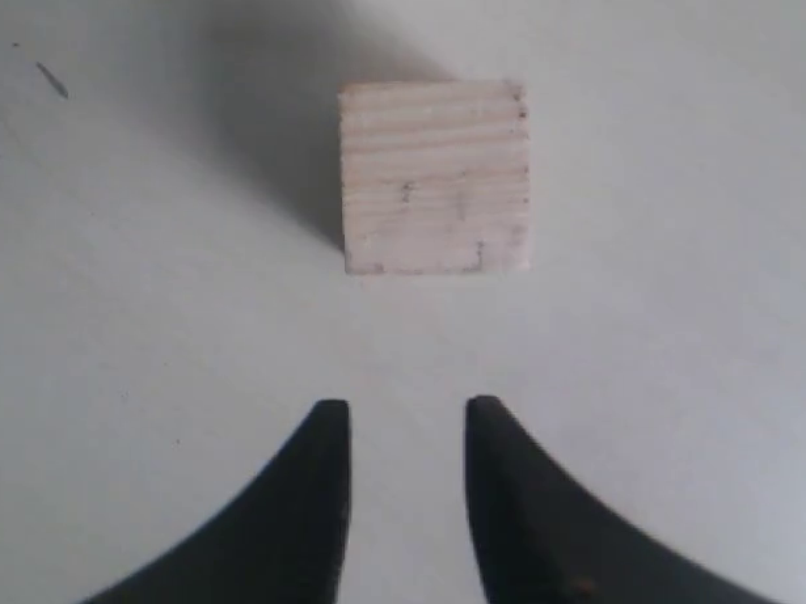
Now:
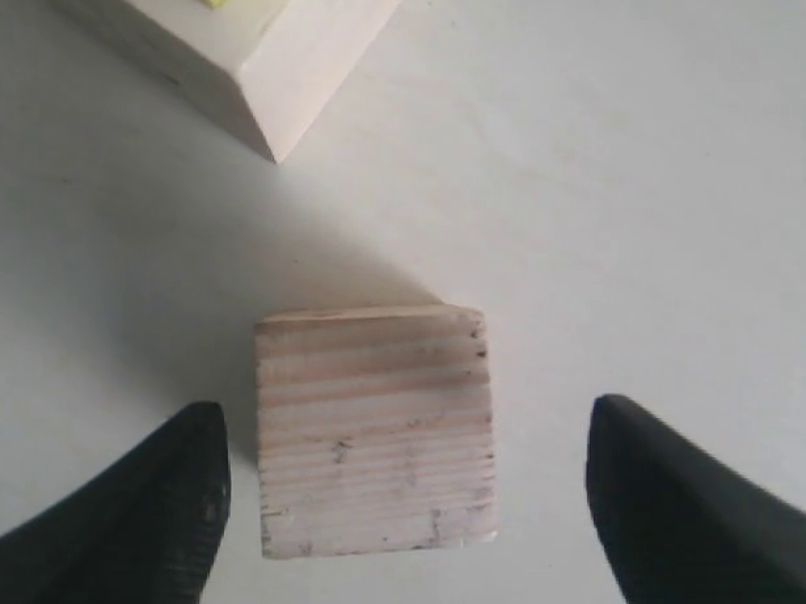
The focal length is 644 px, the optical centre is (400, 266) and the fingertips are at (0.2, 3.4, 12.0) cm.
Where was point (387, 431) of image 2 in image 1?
[443, 178]
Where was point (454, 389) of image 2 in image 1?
[499, 145]
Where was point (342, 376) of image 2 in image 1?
[408, 131]
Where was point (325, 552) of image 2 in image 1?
[394, 270]
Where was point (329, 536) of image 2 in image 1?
[397, 258]
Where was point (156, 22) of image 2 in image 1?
out of view
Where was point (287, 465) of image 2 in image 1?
[365, 201]
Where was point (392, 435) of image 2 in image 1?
[448, 181]
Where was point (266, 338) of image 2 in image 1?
[347, 96]
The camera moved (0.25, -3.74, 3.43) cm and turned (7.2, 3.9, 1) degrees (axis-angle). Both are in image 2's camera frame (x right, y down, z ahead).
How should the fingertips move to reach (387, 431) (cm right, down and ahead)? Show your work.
In image 1: (443, 178)
Lens distortion: small
Without the rotation = (443, 178) rotated by (-7.2, -3.9, -1) degrees = (398, 259)
Disparity in y = 259 - 431 = -172 px
Pixels from centre = 259 - 266 = -7 px
Depth = (focal length · move down - pixels from centre · move ahead) / disparity = (644 · (-3.74) - (-7) · 3.43) / (-172) = (-2408.56 - (-24.01)) / (-172) = -2384.55 / (-172) = 13.9 cm
Right of the camera = (x - centre x) · depth / focal length = (387 - 400) · 13.9 / 644 = -0.3 cm
Down from the camera = (y - centre y) · depth / focal length = (431 - 266) · 13.9 / 644 = 3.6 cm
From the fingertips = (right, down, depth) - fingertips = (-0.3, 3.6, 13.9) - (0.2, 3.4, 12.0) = (-0.5, 0.2, 1.9) cm
Between the fingers? no
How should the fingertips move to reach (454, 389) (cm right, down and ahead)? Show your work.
In image 1: (499, 145)
Lens distortion: small
Without the rotation = (499, 145) rotated by (-7.2, -3.9, -1) degrees = (452, 227)
Disparity in y = 227 - 389 = -162 px
Pixels from centre = 227 - 266 = -39 px
Depth = (focal length · move down - pixels from centre · move ahead) / disparity = (644 · (-3.74) - (-39) · 3.43) / (-162) = (-2408.56 - (-133.77)) / (-162) = -2274.79 / (-162) = 14.0 cm
Right of the camera = (x - centre x) · depth / focal length = (454 - 400) · 14.0 / 644 = 1.2 cm
Down from the camera = (y - centre y) · depth / focal length = (389 - 266) · 14.0 / 644 = 2.7 cm
From the fingertips = (right, down, depth) - fingertips = (1.2, 2.7, 14.0) - (0.2, 3.4, 12.0) = (1.0, -0.7, 2.0) cm
Between the fingers? no
